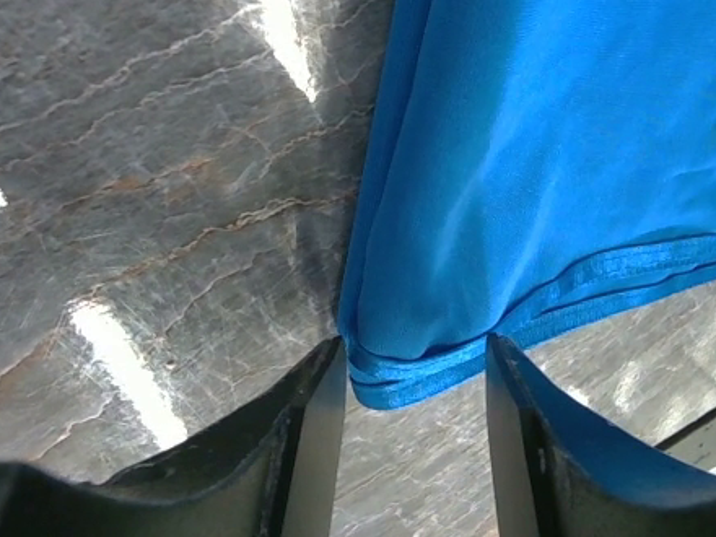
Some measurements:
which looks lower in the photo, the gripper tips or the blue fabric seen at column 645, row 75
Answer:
the gripper tips
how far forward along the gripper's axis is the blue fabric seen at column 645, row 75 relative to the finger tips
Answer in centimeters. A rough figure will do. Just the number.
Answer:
7
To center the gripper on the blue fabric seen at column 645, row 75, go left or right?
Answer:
right
